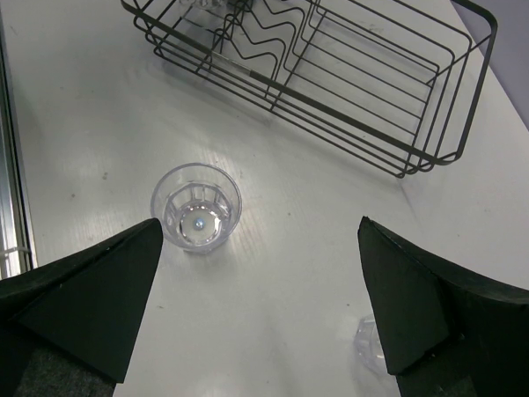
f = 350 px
### From the jaws, how far left or right is the rack at (334, 72)?
Right by 9.6 centimeters

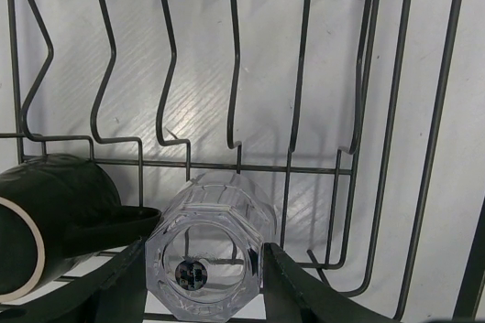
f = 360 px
### From the jaws, how far left or right is the dark brown mug at (11, 232)?
Left by 8.2 centimeters

